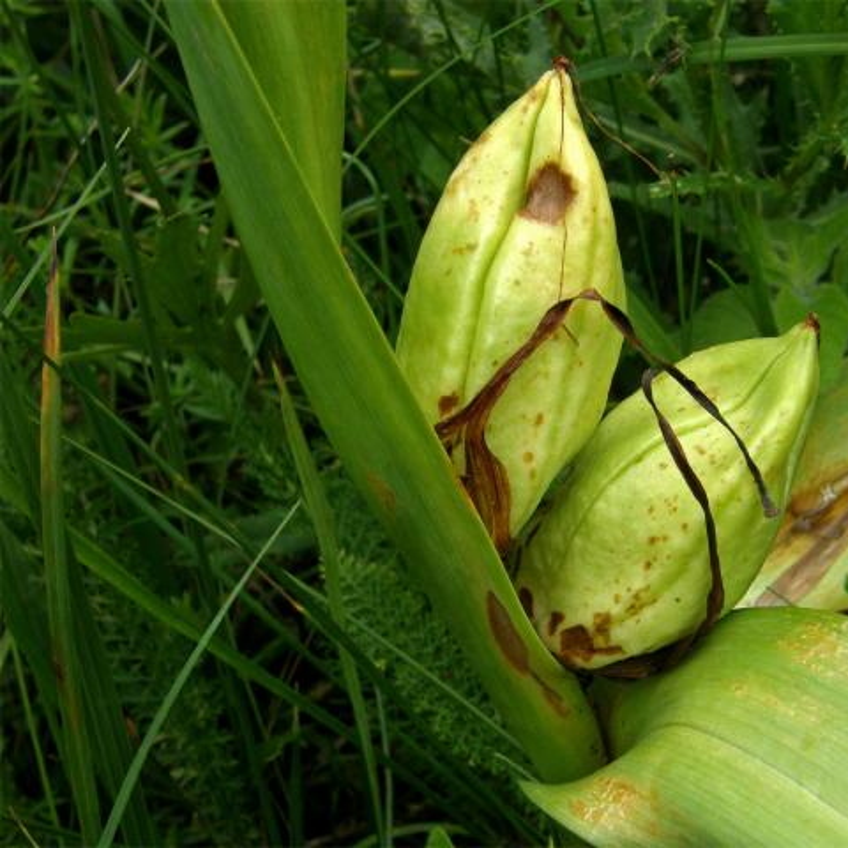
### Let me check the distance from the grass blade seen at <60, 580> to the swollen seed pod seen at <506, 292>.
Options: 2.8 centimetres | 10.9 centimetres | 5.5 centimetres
5.5 centimetres

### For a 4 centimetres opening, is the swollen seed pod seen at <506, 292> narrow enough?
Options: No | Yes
Yes

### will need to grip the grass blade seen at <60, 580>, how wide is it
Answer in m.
0.003 metres

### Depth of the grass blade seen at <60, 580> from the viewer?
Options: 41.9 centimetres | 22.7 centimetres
22.7 centimetres

